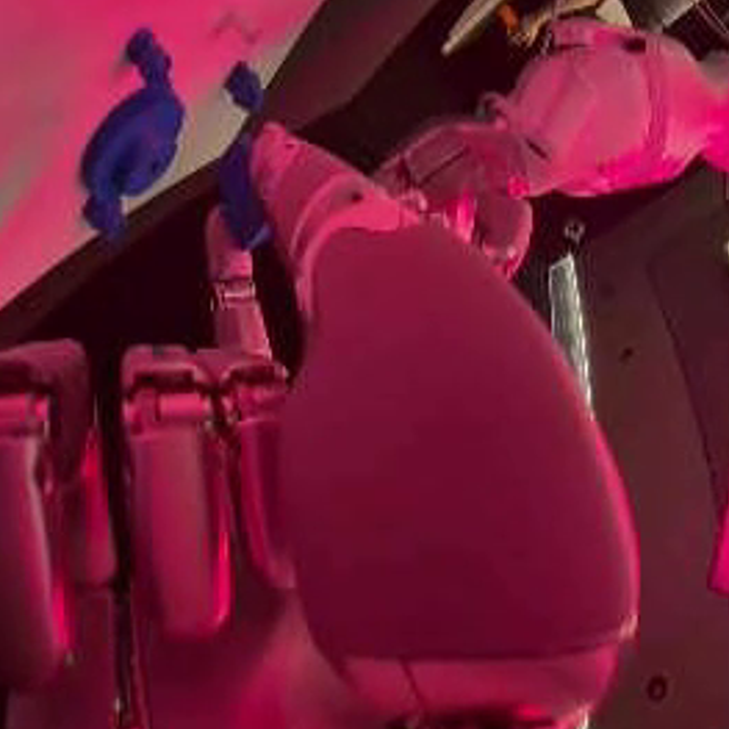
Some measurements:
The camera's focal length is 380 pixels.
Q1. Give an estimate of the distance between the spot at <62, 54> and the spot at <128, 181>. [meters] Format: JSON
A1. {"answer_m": 0.078}

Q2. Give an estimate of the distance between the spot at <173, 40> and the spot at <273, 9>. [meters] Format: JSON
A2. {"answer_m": 0.079}

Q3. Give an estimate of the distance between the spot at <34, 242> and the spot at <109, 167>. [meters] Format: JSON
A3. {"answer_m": 0.057}

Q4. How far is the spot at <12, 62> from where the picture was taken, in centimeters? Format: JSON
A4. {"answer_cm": 6.1}

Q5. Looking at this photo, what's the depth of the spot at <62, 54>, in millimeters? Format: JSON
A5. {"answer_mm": 79}

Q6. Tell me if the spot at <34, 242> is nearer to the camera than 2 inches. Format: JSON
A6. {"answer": false}

